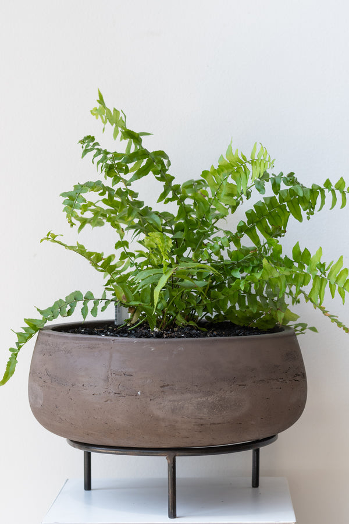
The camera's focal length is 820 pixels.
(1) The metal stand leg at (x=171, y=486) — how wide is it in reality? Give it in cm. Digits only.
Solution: 1.0
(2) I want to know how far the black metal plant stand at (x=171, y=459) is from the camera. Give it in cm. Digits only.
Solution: 102.7
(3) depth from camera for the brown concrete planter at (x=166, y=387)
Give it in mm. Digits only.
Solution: 978
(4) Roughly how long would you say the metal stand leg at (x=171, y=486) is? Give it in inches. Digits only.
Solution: 3.2
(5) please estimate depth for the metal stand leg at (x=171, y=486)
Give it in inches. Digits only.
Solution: 40.9
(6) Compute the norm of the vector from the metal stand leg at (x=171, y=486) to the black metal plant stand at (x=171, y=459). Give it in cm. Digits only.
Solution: 3.9
